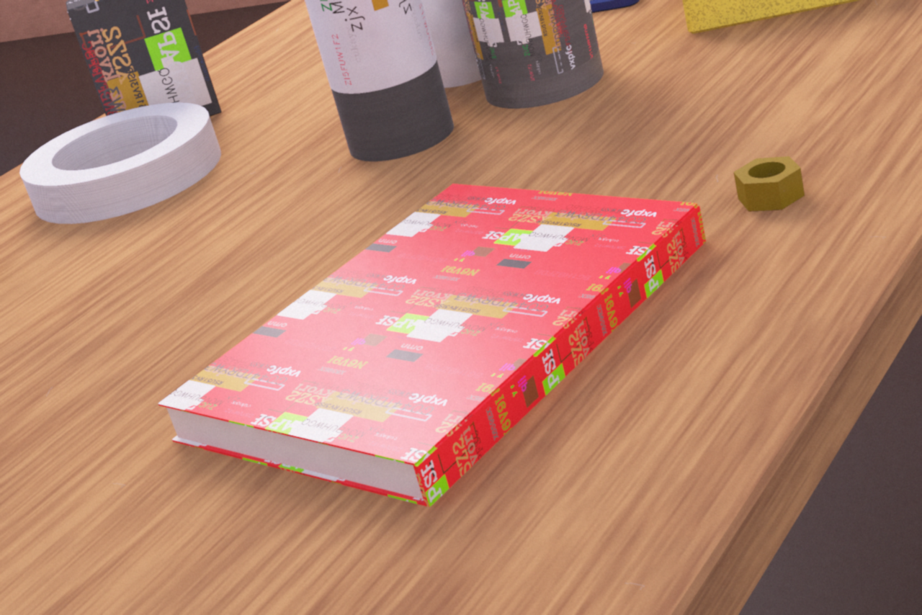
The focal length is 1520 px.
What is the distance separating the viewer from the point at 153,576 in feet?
1.712

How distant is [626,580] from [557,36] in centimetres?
42.8

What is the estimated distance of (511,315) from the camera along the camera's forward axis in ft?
1.930

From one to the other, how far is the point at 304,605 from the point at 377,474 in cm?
6.2

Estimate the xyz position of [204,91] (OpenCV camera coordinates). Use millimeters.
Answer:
(-161, -136, 954)

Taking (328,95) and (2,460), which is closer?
(2,460)

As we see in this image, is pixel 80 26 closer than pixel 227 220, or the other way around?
pixel 227 220

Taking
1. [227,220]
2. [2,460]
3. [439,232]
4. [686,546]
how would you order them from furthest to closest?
[227,220] > [439,232] > [2,460] > [686,546]

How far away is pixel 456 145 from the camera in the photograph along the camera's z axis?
2.672 feet

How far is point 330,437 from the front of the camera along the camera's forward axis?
1.769ft

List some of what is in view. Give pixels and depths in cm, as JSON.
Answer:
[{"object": "book", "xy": [435, 337], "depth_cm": 58.7}, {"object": "box", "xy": [142, 53], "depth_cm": 93.4}]

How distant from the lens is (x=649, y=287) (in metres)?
0.613

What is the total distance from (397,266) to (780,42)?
0.301 m

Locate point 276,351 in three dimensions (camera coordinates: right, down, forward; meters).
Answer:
(-0.074, 0.018, 0.609)

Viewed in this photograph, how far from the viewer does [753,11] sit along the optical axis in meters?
0.869

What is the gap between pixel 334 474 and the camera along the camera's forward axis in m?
0.547

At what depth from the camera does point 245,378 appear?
1.952ft

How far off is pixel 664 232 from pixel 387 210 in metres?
0.184
